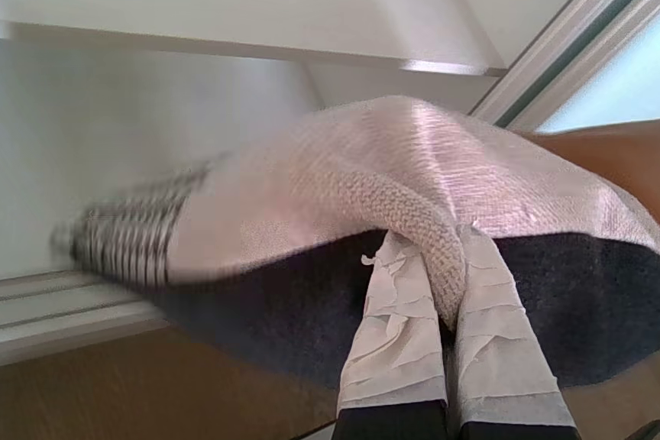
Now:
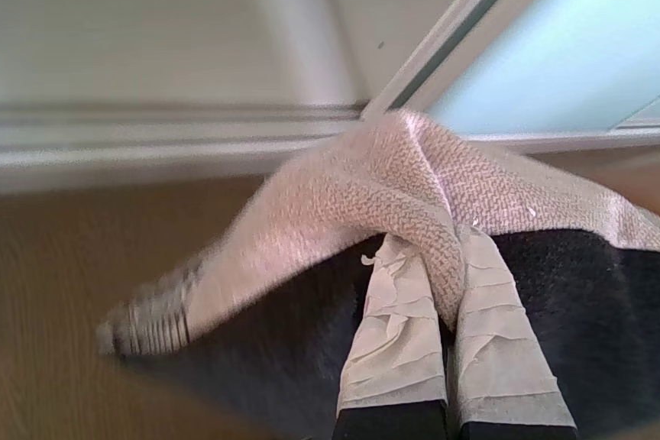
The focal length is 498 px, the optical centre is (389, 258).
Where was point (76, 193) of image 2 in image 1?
[103, 348]
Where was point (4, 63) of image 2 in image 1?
[31, 231]
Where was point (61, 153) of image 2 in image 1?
[89, 314]
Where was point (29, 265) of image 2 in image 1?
[62, 431]
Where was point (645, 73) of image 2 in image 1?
hidden
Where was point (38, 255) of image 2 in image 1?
[70, 419]
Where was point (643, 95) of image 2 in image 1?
hidden
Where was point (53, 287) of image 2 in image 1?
out of view
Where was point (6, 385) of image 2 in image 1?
out of view
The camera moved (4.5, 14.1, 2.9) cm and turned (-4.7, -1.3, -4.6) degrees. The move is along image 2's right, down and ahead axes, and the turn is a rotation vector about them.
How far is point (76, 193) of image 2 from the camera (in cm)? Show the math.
In image 1: (103, 348)
Lens distortion: small
Corrected for the turn = (103, 348) rotated by (4.7, 1.3, 4.6) degrees = (116, 283)
Disparity in y = 283 - 193 = 90 px
Pixels from centre = 283 - 258 = 25 px
Depth = (focal length * move down - pixels from centre * move ahead) / disparity = (498 * 14.1 - 25 * 2.9) / 90 = (7021.8 - 72.5) / 90 = 6949.3 / 90 = 77.2 cm
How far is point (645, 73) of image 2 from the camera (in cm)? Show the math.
In image 1: hidden, so can't triangulate
Depth: about 109.7 cm
